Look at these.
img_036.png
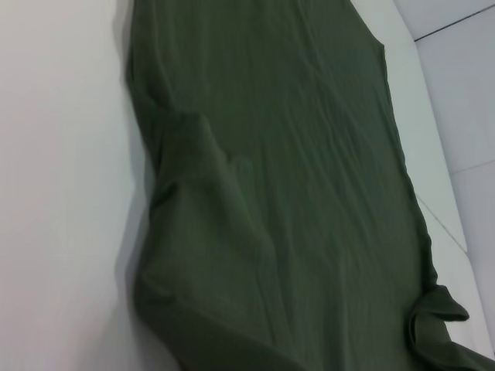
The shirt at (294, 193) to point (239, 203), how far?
approx. 102 millimeters
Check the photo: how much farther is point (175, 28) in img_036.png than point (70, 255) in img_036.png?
approx. 104 millimeters
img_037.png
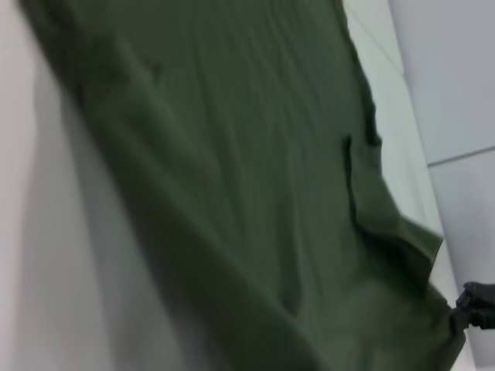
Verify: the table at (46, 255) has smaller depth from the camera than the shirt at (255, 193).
yes
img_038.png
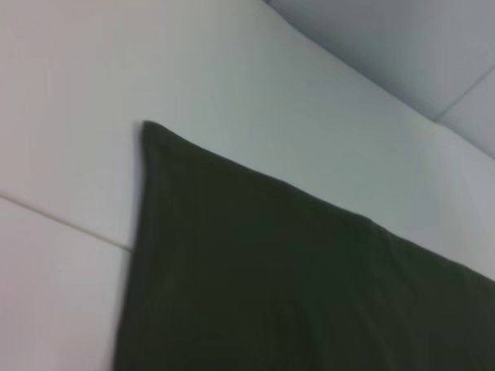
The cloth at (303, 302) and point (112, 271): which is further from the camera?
the cloth at (303, 302)
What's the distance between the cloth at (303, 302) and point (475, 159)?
approx. 652 millimeters
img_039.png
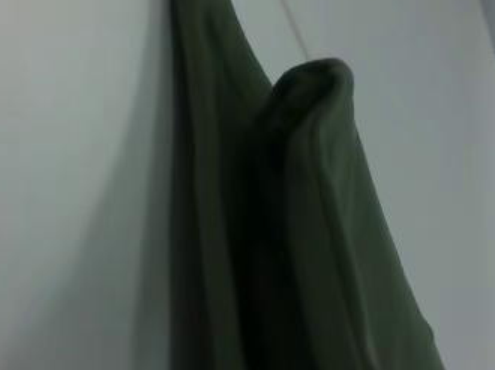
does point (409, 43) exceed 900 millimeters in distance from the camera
no
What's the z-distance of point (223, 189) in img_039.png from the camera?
approx. 245 millimeters
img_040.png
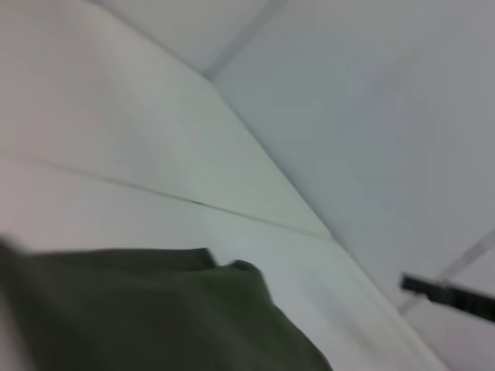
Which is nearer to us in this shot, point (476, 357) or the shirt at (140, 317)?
the shirt at (140, 317)
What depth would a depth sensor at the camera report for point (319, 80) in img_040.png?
approx. 1099 millimeters
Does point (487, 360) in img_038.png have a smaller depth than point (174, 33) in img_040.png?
yes
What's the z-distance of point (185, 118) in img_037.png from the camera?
approx. 284 millimeters
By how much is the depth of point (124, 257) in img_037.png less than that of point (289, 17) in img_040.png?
953 millimeters
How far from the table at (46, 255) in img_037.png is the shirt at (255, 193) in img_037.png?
approx. 171 millimeters
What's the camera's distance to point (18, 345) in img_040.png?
approx. 271 millimeters
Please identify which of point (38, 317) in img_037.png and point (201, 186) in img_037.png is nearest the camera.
point (38, 317) in img_037.png
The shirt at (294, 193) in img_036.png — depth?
approx. 355 millimeters
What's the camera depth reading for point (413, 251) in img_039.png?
approx. 464 millimeters
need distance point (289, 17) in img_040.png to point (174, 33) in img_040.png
approx. 287 millimeters
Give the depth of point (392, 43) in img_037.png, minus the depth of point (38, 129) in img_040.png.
510 millimeters
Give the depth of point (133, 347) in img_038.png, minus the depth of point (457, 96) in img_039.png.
-431 millimeters
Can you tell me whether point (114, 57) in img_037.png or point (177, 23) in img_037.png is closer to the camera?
point (114, 57) in img_037.png
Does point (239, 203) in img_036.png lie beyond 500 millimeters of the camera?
no
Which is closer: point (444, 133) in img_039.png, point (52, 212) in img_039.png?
point (52, 212) in img_039.png
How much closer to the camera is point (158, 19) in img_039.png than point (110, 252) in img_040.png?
149 millimeters
